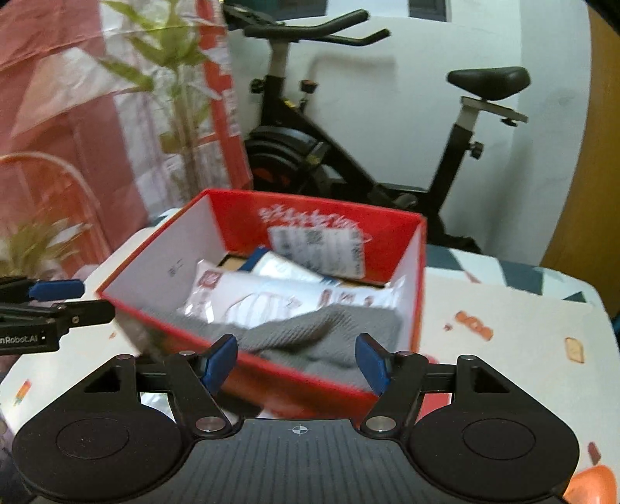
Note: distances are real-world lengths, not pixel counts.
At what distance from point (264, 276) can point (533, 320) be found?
401 millimetres

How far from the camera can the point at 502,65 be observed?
0.61m

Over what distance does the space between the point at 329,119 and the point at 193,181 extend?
634mm

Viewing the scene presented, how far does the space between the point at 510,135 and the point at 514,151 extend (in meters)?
0.07

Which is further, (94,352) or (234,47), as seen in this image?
(234,47)

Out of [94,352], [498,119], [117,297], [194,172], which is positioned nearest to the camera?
[117,297]

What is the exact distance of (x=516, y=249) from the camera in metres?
0.70

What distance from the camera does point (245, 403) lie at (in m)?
0.25

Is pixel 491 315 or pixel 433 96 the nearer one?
pixel 491 315

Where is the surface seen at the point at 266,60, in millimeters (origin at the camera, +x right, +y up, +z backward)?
(-121, 823, -915)

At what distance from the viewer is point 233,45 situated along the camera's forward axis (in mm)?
890

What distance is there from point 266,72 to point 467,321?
109.9 centimetres

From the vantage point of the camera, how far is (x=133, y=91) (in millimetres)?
437

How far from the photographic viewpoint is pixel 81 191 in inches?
16.20

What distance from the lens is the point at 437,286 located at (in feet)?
1.30

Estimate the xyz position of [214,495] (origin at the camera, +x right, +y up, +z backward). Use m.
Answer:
(-0.014, -0.037, -0.036)

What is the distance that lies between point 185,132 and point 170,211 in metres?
0.20

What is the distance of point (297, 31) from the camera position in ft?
1.52

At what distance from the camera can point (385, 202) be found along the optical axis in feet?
2.21

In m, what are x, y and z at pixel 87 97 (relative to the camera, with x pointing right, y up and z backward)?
(-0.381, 0.312, -0.347)

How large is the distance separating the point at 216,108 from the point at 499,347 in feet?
2.67

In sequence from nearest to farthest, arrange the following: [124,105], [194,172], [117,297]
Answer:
[117,297] → [124,105] → [194,172]

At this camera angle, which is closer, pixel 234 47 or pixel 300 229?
pixel 300 229
